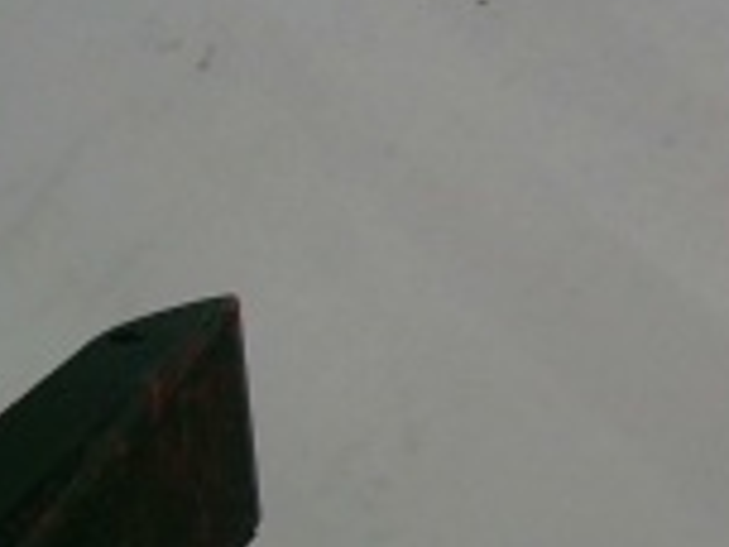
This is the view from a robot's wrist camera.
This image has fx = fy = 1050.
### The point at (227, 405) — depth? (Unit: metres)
0.097 m

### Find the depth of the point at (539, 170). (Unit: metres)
0.316 m

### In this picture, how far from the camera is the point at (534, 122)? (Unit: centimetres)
32.0 cm

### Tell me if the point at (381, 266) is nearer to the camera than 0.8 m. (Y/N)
Y

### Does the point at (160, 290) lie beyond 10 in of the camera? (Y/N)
Y

